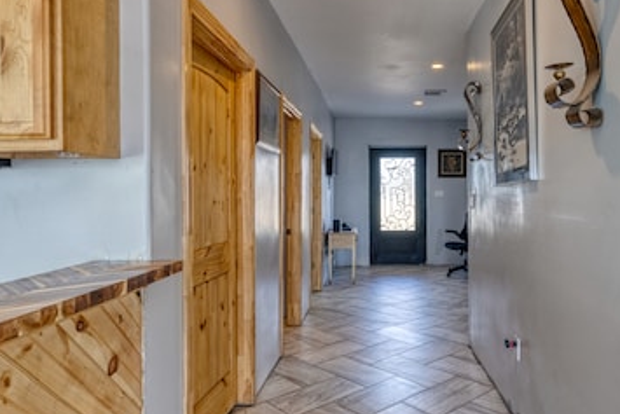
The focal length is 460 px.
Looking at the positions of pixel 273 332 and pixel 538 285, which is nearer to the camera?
pixel 538 285

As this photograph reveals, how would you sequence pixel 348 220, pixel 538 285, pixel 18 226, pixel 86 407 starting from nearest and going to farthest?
1. pixel 86 407
2. pixel 18 226
3. pixel 538 285
4. pixel 348 220

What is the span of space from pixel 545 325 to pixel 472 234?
1.66 metres

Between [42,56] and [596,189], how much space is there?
167 cm

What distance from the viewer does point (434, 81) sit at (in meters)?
5.19

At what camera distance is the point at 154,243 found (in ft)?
5.21

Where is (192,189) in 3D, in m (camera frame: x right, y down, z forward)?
(-0.51, -0.08, 2.22)

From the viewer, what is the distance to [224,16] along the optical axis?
2.29 meters

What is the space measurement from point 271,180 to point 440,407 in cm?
181

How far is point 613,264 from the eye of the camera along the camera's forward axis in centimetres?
131

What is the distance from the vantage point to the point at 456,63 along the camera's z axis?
453 cm

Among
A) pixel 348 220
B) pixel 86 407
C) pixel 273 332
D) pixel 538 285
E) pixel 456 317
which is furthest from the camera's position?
pixel 348 220

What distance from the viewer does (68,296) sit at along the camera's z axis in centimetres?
110

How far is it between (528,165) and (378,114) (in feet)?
18.8

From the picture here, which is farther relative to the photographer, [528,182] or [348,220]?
[348,220]

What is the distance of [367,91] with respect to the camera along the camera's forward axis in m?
5.88

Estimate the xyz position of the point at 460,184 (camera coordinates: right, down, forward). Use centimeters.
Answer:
(266, -40, 784)

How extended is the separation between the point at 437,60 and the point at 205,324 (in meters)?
3.34

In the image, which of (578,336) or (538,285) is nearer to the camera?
(578,336)

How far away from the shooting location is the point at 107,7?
4.86 feet

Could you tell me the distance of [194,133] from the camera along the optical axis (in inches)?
89.3

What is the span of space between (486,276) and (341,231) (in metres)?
4.17

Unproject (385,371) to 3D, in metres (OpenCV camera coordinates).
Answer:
(0.55, 1.16, 3.26)
